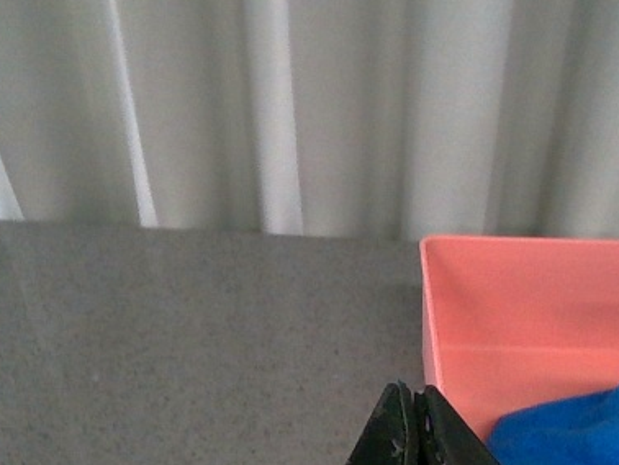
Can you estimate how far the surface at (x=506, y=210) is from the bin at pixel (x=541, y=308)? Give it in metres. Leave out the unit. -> 0.201
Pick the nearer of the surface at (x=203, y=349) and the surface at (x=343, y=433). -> surface at (x=343, y=433)
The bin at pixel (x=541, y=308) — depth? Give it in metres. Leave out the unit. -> 0.520
